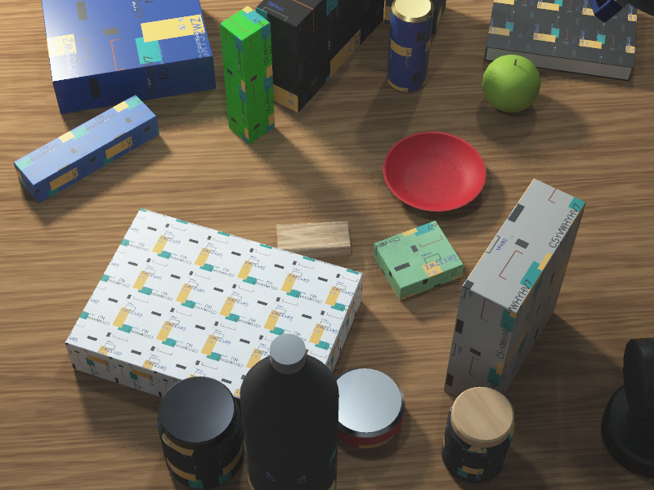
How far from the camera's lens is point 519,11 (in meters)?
1.647

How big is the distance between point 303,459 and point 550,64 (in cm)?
76.1

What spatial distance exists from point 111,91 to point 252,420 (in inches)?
25.70

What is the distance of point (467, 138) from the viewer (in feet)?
5.079

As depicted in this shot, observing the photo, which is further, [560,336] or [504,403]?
[560,336]

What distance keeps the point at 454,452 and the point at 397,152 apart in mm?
434

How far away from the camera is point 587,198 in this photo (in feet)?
4.897

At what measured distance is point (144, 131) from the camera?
1.524 meters

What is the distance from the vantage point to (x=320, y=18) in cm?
149.2

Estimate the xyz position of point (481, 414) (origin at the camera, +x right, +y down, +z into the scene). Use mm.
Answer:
(154, 170, 1207)

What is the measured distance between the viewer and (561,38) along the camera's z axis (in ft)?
5.307

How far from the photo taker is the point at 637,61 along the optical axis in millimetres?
1630

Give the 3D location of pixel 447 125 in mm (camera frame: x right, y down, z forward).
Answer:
(156, -155, 1561)

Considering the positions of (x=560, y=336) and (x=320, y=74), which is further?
(x=320, y=74)

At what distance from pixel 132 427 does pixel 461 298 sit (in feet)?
1.286

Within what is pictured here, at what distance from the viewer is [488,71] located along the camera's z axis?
5.063ft

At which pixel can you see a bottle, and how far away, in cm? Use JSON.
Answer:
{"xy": [290, 420], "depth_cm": 103.2}

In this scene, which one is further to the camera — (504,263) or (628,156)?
(628,156)
